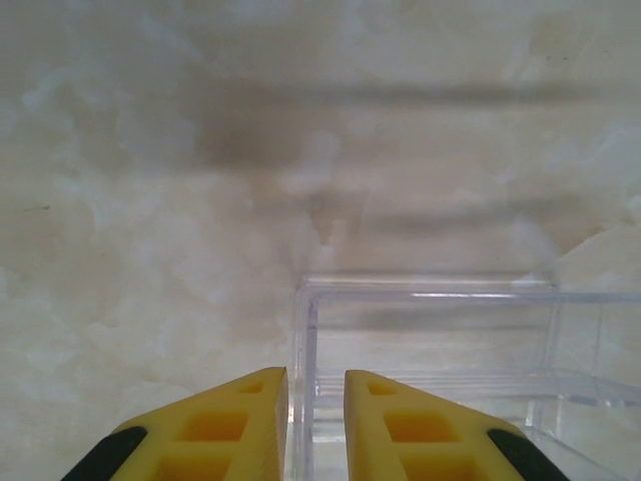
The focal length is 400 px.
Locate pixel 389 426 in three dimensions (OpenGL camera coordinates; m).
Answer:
(0.013, -0.033, -0.070)

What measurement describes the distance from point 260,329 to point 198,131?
3.10 inches

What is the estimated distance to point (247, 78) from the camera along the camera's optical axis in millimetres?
137

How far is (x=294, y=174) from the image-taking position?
0.14m

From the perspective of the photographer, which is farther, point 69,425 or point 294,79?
point 69,425

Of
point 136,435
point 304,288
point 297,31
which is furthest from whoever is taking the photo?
point 304,288

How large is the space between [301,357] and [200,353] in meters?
0.04

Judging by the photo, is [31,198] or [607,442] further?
[607,442]

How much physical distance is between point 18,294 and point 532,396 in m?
0.22

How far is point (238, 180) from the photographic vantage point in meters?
0.14

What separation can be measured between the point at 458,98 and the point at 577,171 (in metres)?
0.06

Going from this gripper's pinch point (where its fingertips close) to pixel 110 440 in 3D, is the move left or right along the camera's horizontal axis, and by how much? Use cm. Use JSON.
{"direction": "left", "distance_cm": 3.2}

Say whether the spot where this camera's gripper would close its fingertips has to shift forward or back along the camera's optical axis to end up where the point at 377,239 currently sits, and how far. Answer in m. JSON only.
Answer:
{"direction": "forward", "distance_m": 0.058}

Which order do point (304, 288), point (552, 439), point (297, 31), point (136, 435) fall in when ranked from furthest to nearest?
point (552, 439) → point (304, 288) → point (297, 31) → point (136, 435)

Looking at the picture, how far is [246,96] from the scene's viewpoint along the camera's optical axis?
0.453 ft

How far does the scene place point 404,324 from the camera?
160 mm

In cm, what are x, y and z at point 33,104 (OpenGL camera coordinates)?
(-9.8, 4.8, -13.6)

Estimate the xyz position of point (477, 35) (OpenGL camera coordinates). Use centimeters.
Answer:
(5.7, 7.3, -13.6)

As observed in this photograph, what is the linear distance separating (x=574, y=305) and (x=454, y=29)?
119mm

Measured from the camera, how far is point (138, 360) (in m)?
0.16

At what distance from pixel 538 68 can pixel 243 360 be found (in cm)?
15.6

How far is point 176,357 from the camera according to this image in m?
0.16

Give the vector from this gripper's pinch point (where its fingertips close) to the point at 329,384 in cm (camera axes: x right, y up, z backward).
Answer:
(0.6, -2.4, -7.1)

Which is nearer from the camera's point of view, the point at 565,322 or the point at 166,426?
the point at 166,426

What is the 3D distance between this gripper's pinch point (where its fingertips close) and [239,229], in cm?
7.3

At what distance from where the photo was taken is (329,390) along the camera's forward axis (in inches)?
6.50

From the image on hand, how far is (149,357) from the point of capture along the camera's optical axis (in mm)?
159
